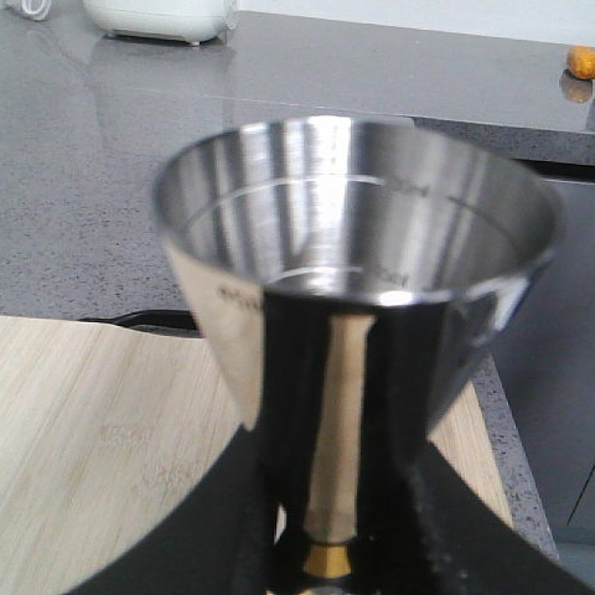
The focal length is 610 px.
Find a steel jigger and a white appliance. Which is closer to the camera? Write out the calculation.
Steel jigger: at (351, 257), depth: about 10.3 cm
White appliance: at (195, 21), depth: about 87.6 cm
Comparison: 10.3 < 87.6
Closer to the camera: steel jigger
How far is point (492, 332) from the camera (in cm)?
6.5
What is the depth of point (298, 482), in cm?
7.9
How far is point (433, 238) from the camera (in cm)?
9.6
